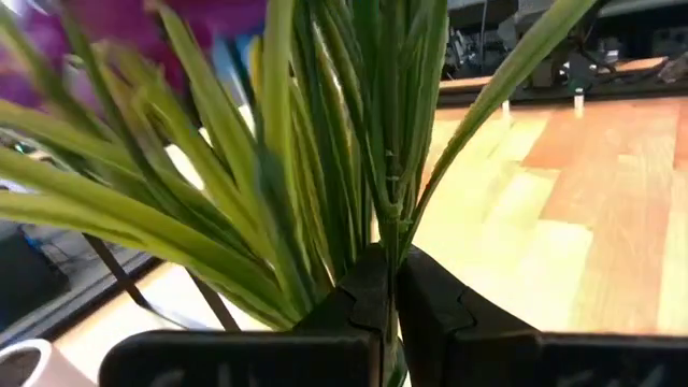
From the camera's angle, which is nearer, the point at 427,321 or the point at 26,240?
the point at 427,321

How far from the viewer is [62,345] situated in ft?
1.270

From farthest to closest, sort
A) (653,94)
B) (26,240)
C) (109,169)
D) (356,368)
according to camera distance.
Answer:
(26,240)
(653,94)
(109,169)
(356,368)

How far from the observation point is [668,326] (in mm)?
223

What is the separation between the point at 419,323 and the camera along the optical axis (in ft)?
0.235

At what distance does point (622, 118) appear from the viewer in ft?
1.503

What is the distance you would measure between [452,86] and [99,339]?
722mm

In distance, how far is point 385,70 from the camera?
90mm

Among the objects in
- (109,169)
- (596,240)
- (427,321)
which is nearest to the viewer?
(427,321)

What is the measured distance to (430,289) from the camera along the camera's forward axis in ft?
0.234

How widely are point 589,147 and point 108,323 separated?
611 mm

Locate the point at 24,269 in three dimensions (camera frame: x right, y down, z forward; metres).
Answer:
(-2.138, 0.479, 2.281)

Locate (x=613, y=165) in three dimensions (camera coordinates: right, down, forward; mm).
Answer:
(294, -35, 381)

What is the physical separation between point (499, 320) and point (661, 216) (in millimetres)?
348

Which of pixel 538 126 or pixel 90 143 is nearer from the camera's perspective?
pixel 90 143

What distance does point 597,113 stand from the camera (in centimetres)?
49.0

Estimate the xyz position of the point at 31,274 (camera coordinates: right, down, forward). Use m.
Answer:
(-2.118, 0.522, 2.312)

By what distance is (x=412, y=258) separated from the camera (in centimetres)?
8.9

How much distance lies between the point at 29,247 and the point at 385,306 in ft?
10.146

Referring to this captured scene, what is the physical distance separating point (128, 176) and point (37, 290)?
309.2cm

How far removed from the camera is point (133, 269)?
46.5 cm

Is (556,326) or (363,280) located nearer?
(363,280)

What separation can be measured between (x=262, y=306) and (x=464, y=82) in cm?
74.1
